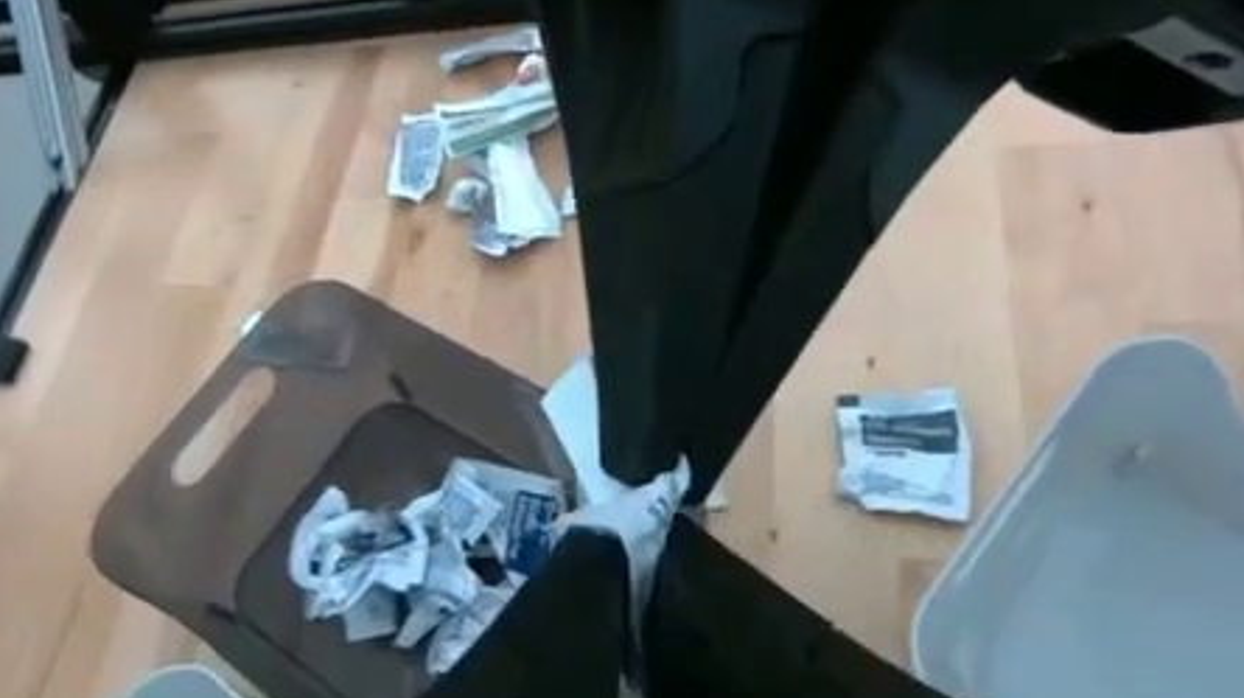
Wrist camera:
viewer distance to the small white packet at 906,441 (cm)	35.4
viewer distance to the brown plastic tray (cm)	42.1
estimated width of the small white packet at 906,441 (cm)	4.7
